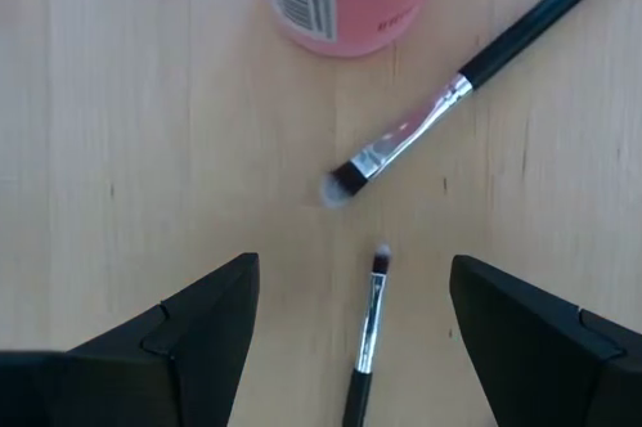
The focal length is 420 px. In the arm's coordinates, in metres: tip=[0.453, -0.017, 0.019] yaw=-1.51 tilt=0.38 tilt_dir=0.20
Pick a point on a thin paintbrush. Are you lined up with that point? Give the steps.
Thin paintbrush: pixel (366, 338)
Going straight down, the gripper lands at: (352, 264)
Error right in the picture ≈ 0.004 m
Error up in the picture ≈ -0.022 m
Picture right, in the arm's axes = (cos(yaw), sin(yaw)) = (cos(-1.51), sin(-1.51)) = (0.061, -0.998)
Picture up, in the arm's axes = (-sin(yaw), cos(yaw)) = (0.998, 0.061)
Move = error right × picture right + error up × picture up = 0.004 × (0.061, -0.998) + (-0.022) × (0.998, 0.061) = (-0.022, -0.005) m
Goal = tip + move = (0.453, -0.017) + (-0.022, -0.005) = (0.431, -0.022) m
Length of the move = √((-0.022)² + (-0.005)²) = 0.023 m
Lined up (within 0.02 m)? 0.023 ≥ 0.02, so no
